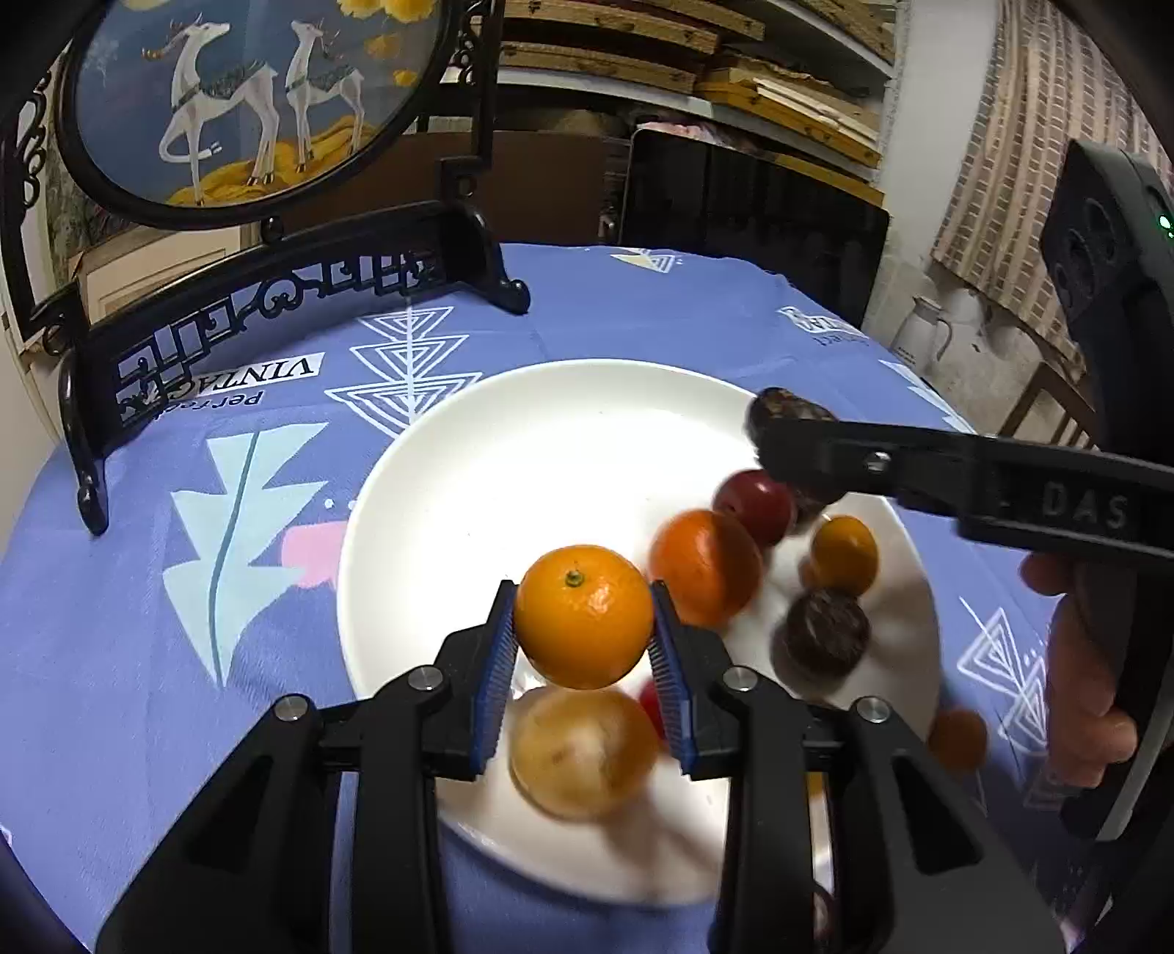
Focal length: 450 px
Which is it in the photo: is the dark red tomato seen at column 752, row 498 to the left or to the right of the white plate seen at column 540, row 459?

Right.

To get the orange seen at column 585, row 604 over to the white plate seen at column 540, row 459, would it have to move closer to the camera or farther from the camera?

Farther.

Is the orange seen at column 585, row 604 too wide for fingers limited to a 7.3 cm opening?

No.

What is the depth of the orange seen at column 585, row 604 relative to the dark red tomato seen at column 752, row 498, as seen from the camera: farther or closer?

Closer.

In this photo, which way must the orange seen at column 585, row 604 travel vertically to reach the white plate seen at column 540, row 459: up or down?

Up.

